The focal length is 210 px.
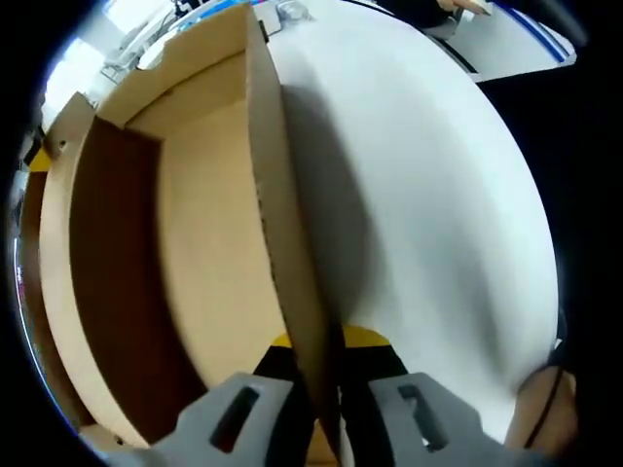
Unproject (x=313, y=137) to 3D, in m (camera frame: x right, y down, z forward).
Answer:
(-0.007, -0.068, 0.132)

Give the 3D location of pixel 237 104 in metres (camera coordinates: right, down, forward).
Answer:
(-0.073, -0.109, 0.134)

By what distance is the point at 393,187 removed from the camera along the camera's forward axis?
0.408ft

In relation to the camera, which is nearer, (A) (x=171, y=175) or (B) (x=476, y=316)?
(B) (x=476, y=316)

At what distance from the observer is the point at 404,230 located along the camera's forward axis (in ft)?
0.401

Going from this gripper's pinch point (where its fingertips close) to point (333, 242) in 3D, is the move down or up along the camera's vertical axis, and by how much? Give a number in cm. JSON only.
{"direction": "up", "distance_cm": 4.6}

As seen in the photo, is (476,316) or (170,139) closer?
(476,316)

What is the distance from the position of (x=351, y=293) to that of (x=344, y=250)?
0.090 feet

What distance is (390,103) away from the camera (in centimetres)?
12.7

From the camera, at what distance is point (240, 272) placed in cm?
12.9

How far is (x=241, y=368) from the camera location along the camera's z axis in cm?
12.8

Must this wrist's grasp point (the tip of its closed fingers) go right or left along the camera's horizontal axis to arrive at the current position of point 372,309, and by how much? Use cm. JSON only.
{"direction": "right", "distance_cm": 3.3}

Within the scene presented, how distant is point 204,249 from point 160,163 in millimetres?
106

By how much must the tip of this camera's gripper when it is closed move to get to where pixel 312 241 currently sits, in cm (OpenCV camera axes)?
(-0.5, -4.7, 0.3)

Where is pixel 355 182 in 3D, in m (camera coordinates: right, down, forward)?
(0.020, -0.034, 0.127)

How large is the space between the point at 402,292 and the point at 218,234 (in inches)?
5.11

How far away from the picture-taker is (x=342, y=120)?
0.428 ft

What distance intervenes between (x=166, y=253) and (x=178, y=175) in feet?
0.224

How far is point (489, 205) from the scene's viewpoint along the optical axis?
0.116 meters

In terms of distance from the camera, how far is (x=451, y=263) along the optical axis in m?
0.117

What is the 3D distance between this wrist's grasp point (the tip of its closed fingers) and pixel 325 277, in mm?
25

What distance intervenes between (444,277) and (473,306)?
0.123ft

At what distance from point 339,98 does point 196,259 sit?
0.165 meters

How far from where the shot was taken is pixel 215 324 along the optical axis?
133mm
